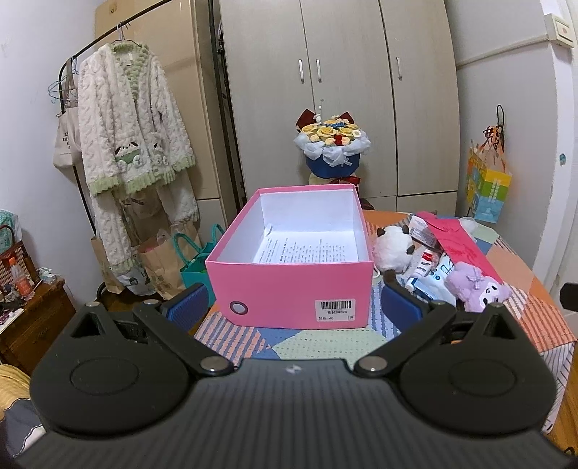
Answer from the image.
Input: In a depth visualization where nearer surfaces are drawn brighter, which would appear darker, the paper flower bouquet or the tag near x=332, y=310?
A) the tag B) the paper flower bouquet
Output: B
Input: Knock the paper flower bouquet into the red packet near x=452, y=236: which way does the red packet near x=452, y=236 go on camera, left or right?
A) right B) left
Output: A
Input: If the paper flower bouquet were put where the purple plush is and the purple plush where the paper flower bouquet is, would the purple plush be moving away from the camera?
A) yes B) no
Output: A
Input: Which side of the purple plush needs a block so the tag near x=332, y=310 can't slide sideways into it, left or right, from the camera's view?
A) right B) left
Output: B
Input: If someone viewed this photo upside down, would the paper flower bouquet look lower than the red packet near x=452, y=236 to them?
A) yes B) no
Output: A
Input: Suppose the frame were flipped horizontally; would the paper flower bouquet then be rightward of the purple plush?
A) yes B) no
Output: A
